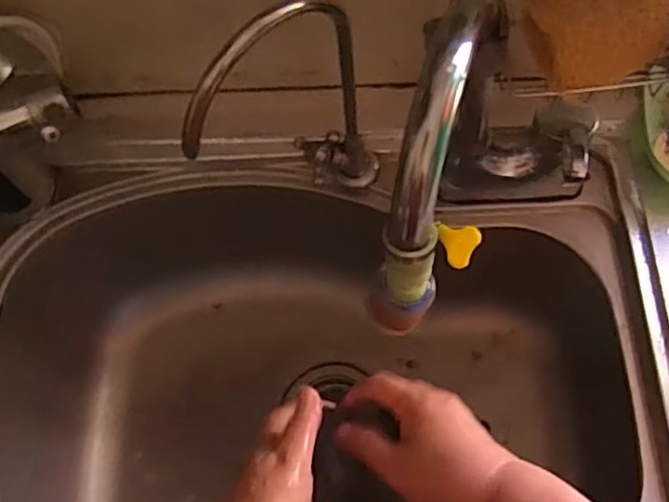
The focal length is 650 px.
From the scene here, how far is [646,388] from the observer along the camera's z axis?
48.7cm

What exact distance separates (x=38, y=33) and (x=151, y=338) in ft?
1.071

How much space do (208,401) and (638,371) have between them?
1.526 ft

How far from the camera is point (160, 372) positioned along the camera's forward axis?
2.414ft

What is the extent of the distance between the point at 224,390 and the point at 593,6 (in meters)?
0.570

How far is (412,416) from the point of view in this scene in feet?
1.276

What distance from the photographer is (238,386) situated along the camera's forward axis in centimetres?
76.5

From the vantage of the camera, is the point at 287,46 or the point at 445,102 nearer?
the point at 445,102

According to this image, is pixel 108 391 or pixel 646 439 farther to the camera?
pixel 108 391

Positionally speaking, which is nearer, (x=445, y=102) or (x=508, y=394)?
(x=445, y=102)

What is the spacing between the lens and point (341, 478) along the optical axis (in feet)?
1.335

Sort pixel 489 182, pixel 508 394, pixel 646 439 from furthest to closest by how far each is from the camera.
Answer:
1. pixel 508 394
2. pixel 489 182
3. pixel 646 439

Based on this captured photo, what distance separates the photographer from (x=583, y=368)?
646 mm

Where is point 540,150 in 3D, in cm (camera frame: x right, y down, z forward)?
(17.1, -8.3, 52.2)

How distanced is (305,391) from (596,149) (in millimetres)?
356

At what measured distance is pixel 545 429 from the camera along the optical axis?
2.128 ft

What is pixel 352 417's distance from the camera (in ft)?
1.347

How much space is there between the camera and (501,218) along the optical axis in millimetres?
578

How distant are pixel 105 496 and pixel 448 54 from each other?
0.550 m

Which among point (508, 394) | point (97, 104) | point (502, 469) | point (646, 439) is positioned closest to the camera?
point (502, 469)

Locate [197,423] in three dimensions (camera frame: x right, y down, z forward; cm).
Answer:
(-14.7, 19.0, 73.6)

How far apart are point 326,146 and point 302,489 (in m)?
0.272

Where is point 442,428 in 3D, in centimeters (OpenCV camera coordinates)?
(6.5, 10.5, 37.7)
